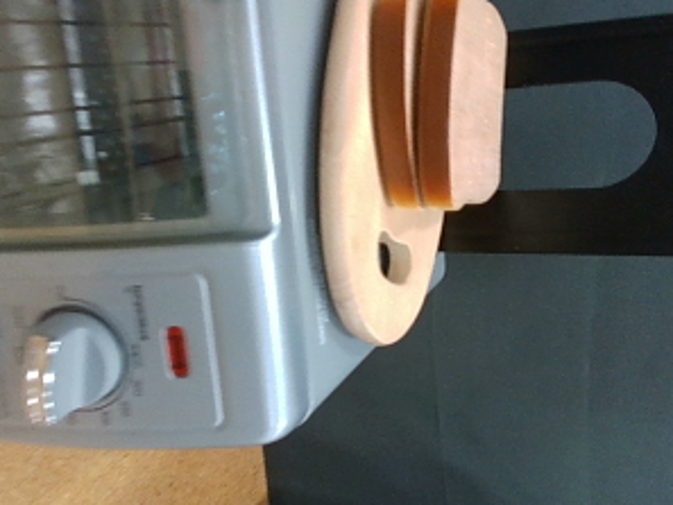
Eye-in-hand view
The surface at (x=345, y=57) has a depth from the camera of 24.8cm.
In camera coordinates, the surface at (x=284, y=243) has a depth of 24.3cm.
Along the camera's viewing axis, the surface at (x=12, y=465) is 44.1cm out.
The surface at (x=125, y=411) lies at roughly 25.6cm from the camera.
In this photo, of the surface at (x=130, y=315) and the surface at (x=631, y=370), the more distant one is the surface at (x=631, y=370).
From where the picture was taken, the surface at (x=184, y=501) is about 60.0cm away.
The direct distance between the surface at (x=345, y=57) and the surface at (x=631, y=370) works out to 37.9cm.
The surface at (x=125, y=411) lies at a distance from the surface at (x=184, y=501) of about 38.1cm.
